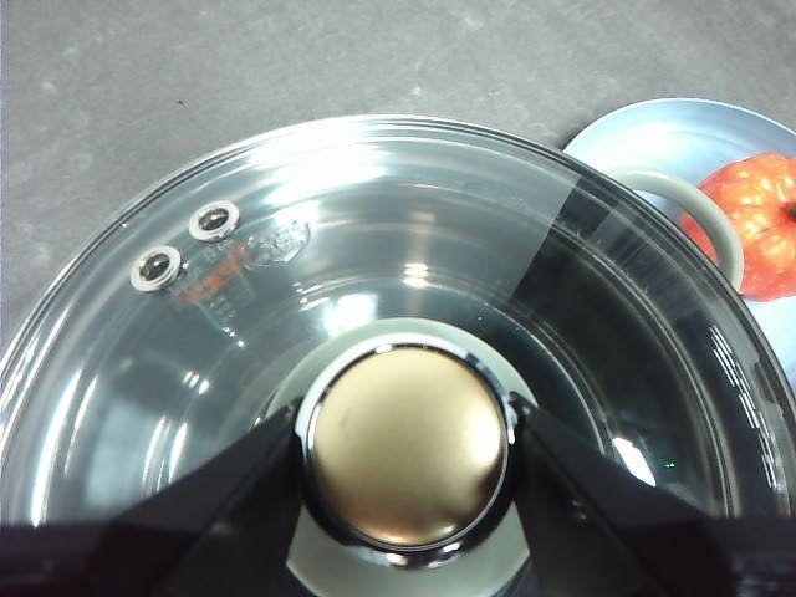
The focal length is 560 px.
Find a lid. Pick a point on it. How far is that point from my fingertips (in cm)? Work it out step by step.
Where the fingertips would meet: at (406, 413), depth ~ 13.3 cm
Lid: at (311, 233), depth ~ 18.5 cm
Forward = object depth - fingertip depth = 18.5 - 13.3 = 5.2 cm
Right of the fingertips ~ -3.1 cm
Down from the fingertips ~ -4.9 cm
Total distance = sqrt(forward**2 + right**2 + down**2) = sqrt(5.2**2 + (-3.1)**2 + (-4.9)**2) = 7.8 cm
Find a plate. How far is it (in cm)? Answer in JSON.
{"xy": [684, 137], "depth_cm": 36.4}
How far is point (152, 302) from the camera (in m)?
0.176
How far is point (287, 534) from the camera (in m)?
0.107
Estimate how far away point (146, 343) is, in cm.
17.6
